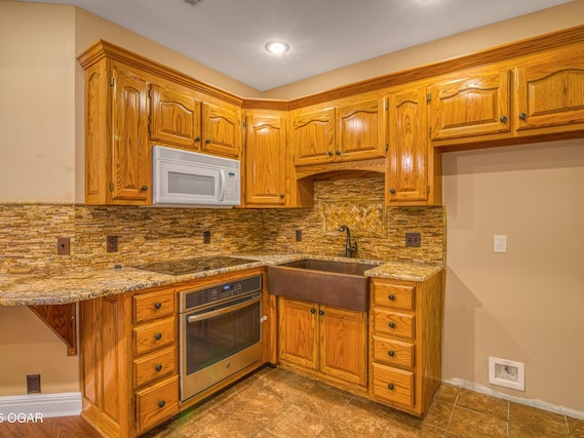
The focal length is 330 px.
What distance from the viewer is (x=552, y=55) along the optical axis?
1865 millimetres

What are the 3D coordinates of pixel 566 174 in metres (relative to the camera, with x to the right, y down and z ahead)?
(1.70, -0.27, 2.04)

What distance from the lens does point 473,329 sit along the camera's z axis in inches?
92.6

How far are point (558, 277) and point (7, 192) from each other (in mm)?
3433

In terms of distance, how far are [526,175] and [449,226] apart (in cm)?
57

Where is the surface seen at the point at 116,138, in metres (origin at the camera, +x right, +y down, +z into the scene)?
(-1.07, -0.49, 2.03)

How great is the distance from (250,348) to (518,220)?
2.09m

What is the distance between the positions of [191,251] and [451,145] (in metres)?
2.15

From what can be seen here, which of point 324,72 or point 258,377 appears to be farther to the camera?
point 324,72

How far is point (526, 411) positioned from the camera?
210cm

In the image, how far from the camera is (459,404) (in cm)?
219

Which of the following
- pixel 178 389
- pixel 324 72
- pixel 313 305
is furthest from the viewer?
pixel 324 72

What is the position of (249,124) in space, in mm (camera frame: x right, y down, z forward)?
(-368, -826, 2903)

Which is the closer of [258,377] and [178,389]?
[178,389]

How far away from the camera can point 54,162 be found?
2.09 meters

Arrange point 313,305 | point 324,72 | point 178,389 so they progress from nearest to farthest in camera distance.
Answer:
point 178,389, point 313,305, point 324,72

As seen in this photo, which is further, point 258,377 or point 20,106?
point 258,377

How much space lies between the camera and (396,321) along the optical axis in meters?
2.07

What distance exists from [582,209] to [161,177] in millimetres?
2650

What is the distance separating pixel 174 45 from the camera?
2.60 meters

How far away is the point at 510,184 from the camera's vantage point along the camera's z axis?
2.21 m

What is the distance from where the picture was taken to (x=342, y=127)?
2628mm

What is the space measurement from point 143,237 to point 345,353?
1.68 meters
